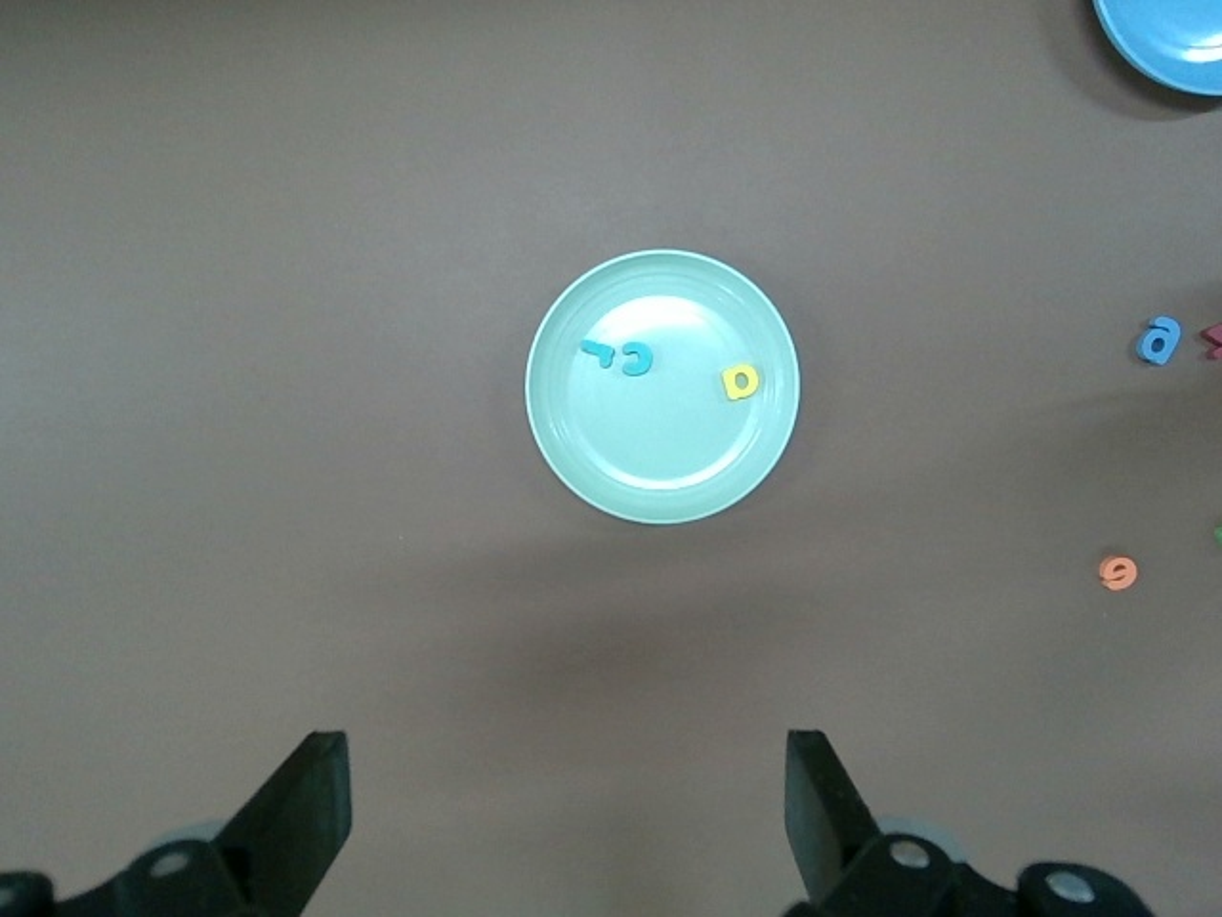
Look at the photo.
Width of the plate located at (663,362) please. [metres] Leave out the unit. Answer: 0.197
Report the depth value at the plate located at (663,362). [metres] Leave out the unit. Answer: 0.549
